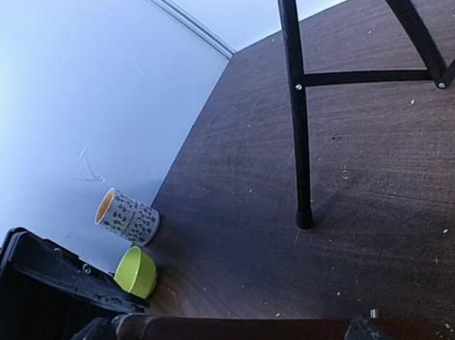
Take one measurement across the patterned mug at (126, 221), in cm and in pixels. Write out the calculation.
Actual size ≈ 8.1 cm
Opposite edges: (119, 236), (136, 201)
Size in the image = sqrt((136 - 119)^2 + (236 - 201)^2) = 39 px
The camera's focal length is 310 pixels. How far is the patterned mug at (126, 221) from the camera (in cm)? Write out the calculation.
Depth = focal length * actual size / size in the image = 310 * 8.1 / 39 = 64.4 cm
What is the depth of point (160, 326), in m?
0.097
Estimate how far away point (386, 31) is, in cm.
36.5
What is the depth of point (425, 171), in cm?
23.6
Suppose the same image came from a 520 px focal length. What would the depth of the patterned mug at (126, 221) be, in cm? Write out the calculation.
Depth = focal length * actual size / size in the image = 520 * 8.1 / 39 = 108.0 cm
